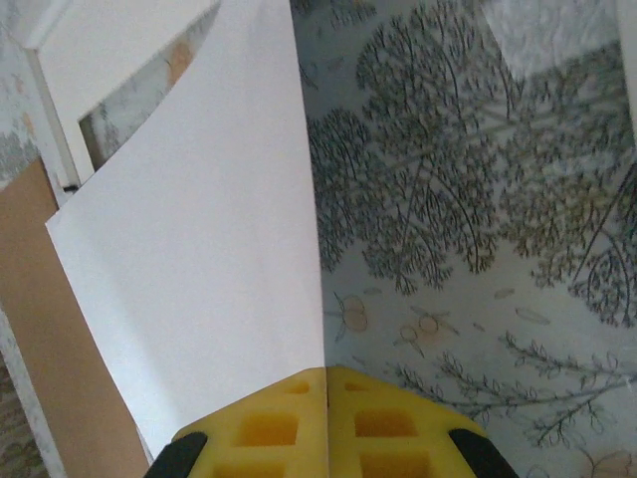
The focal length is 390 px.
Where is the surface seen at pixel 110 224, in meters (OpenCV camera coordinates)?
(-0.128, -0.009, 0.235)

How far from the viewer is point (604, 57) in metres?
0.09

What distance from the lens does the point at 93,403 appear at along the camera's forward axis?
0.39 meters

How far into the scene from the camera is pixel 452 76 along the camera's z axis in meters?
0.11

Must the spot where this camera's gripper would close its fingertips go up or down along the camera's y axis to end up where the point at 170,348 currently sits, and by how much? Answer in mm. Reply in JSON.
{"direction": "down", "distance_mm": 29}

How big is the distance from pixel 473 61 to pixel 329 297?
97 millimetres

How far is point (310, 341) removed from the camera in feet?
0.55

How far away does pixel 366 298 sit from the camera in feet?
0.48

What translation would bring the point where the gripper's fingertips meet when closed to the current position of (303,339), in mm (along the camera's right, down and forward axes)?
(-9, 8, 76)

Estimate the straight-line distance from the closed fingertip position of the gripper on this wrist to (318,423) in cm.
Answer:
2.9

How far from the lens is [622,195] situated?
9.2 cm

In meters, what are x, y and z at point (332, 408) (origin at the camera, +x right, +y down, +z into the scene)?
(0.002, 0.031, 0.070)

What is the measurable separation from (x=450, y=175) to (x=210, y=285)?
0.13 m

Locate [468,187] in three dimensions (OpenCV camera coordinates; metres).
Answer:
(0.043, -0.015, 0.114)

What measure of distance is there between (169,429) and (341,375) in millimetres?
227

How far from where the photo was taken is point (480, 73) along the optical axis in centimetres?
10.4

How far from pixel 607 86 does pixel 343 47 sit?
0.07m

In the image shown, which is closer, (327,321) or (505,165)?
(505,165)

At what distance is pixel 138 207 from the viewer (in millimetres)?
214

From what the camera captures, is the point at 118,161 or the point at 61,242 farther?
the point at 61,242

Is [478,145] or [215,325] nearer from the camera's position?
[478,145]

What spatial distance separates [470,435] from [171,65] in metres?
0.19

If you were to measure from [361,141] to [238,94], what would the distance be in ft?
0.19

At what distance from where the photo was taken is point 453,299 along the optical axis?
0.412ft

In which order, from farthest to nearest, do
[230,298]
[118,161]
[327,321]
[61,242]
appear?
[61,242] → [118,161] → [230,298] → [327,321]

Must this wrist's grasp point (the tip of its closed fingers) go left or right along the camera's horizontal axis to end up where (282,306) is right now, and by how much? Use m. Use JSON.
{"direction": "left", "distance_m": 0.018}

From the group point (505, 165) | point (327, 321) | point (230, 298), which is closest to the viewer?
point (505, 165)
